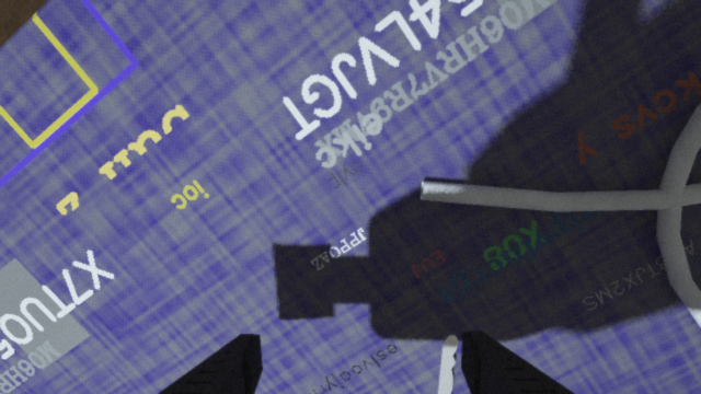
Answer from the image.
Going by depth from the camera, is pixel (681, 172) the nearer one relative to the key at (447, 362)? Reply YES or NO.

YES

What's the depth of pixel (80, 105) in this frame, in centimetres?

14.9

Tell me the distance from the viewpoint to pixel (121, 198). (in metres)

0.158

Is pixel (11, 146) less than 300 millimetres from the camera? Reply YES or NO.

YES

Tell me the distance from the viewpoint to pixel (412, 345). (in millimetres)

167

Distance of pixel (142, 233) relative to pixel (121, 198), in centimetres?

1.5

